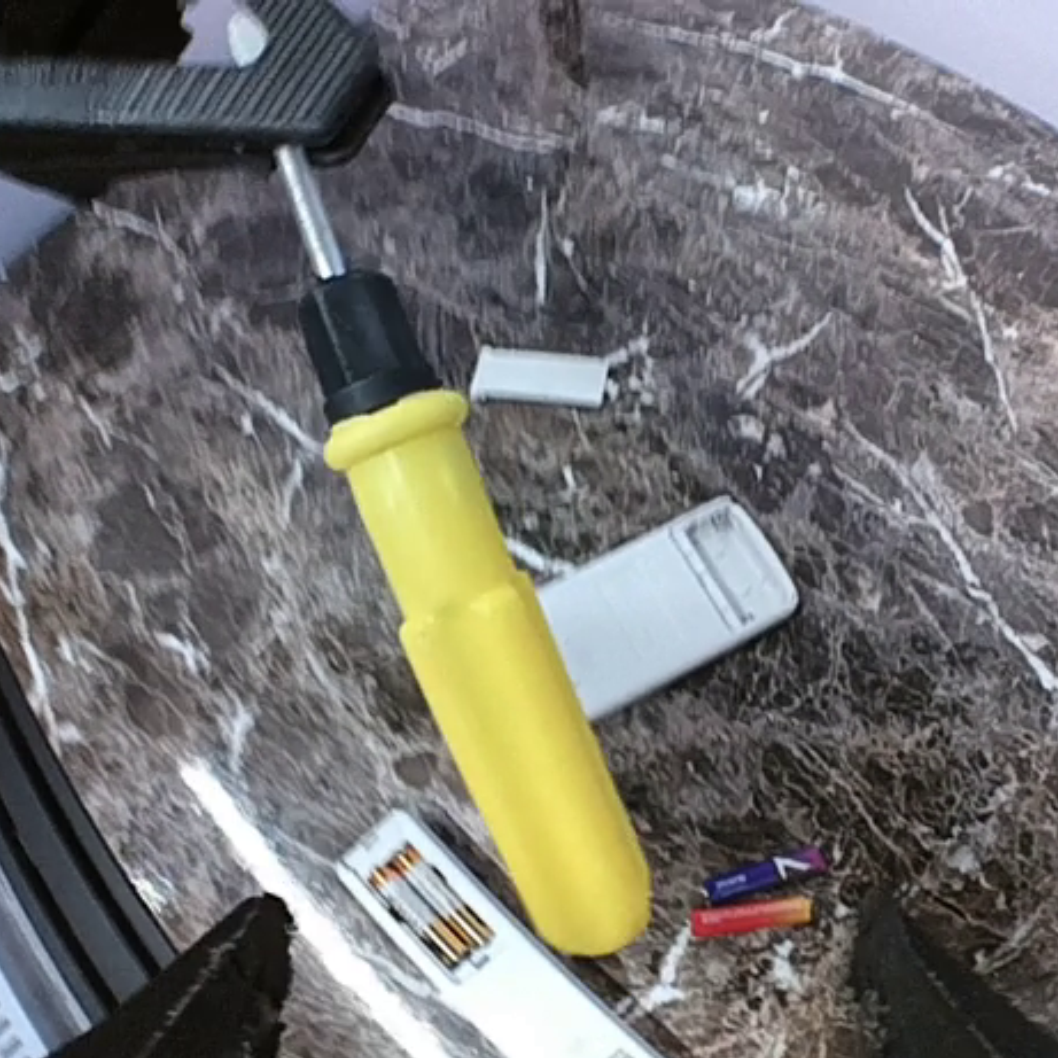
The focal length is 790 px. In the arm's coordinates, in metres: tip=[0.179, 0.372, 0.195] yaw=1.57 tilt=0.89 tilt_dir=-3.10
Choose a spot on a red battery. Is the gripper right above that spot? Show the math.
Red battery: pixel (781, 912)
Spot straight below the gripper: (572, 949)
Error right in the picture ~ 0.064 m
Error up in the picture ~ 0.000 m
Picture right, in the arm's axes = (cos(yaw), sin(yaw)) = (cos(1.57), sin(1.57)) = (0.001, 1.000)
Picture up, in the arm's axes = (-sin(yaw), cos(yaw)) = (-1.000, 0.001)
Move = error right * picture right + error up * picture up = 0.064 * (0.001, 1.000) + 0.000 * (-1.000, 0.001) = (0.000, 0.064) m
New position = tip + move = (0.179, 0.372) + (0.000, 0.064) = (0.179, 0.436) m
Distance to move = sqrt(0.000**2 + 0.064**2) = 0.064 m
Lined up (within 0.02 m)? 0.064 >= 0.02, so no
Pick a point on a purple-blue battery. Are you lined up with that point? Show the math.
Purple-blue battery: pixel (806, 861)
Spot straight below the gripper: (572, 949)
Error right in the picture ~ 0.074 m
Error up in the picture ~ 0.018 m
Picture right, in the arm's axes = (cos(yaw), sin(yaw)) = (cos(1.57), sin(1.57)) = (0.001, 1.000)
Picture up, in the arm's axes = (-sin(yaw), cos(yaw)) = (-1.000, 0.001)
Move = error right * picture right + error up * picture up = 0.074 * (0.001, 1.000) + 0.018 * (-1.000, 0.001) = (-0.018, 0.074) m
New position = tip + move = (0.179, 0.372) + (-0.018, 0.074) = (0.161, 0.446) m
Distance to move = sqrt((-0.018)**2 + 0.074**2) = 0.076 m
Lined up (within 0.02 m)? 0.076 >= 0.02, so no
